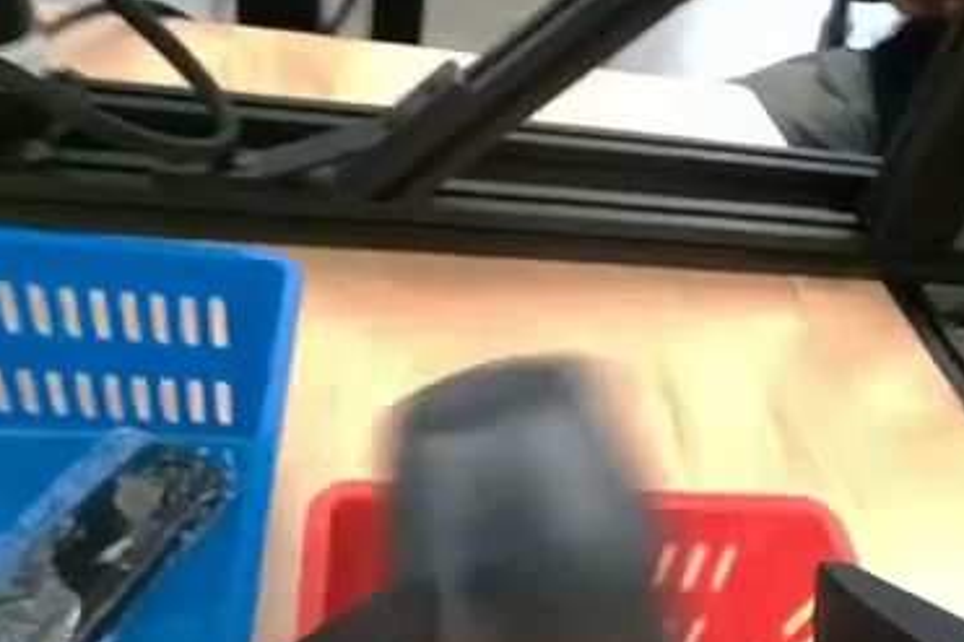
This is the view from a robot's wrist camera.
Judging by the picture, is the blue tray near (x=97, y=308) right of the gripper or left of it?
Answer: left
The silvery sachet near (x=37, y=588) is the goal: which vertical direction on screen gets the blue tray near (x=97, y=308) there?
Answer: down
is the silvery sachet near (x=37, y=588) on the left or right of the robot's hand in this shot?
Answer: left
